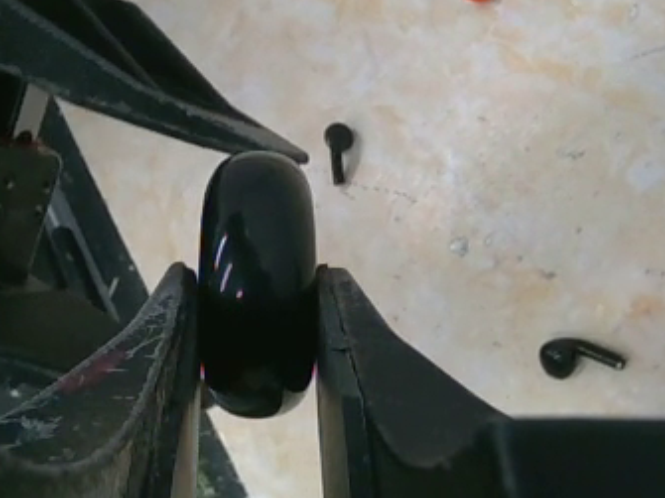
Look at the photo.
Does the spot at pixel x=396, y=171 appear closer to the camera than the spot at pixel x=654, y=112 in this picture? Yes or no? no
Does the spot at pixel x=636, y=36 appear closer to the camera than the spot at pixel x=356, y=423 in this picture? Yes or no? no
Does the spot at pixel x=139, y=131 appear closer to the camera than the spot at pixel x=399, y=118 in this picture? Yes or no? no
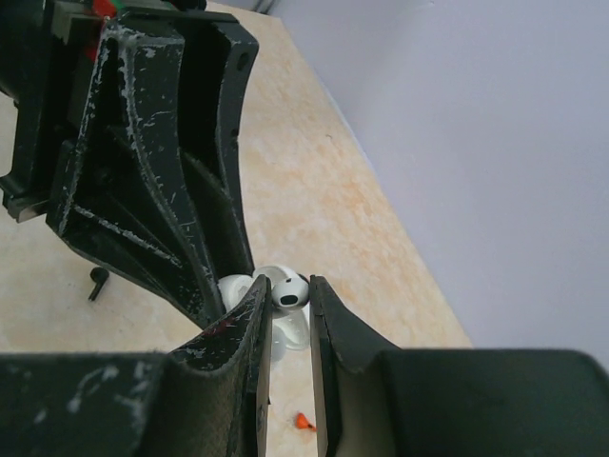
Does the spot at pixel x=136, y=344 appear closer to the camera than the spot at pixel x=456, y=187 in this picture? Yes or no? yes
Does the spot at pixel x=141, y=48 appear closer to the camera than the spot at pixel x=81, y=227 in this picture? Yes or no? yes
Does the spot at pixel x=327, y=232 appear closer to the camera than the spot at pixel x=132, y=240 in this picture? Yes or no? no
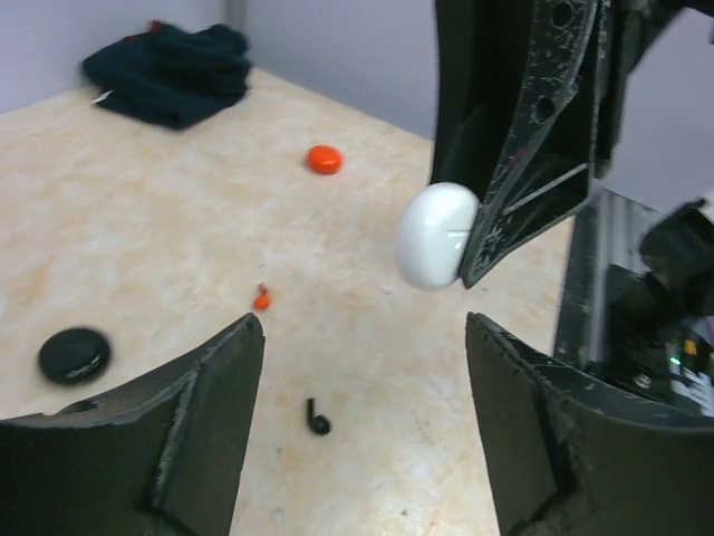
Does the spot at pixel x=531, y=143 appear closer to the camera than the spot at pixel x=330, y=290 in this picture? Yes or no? yes
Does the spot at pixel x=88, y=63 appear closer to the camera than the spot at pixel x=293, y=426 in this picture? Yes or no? no
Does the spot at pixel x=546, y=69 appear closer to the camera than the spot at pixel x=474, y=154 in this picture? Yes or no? yes
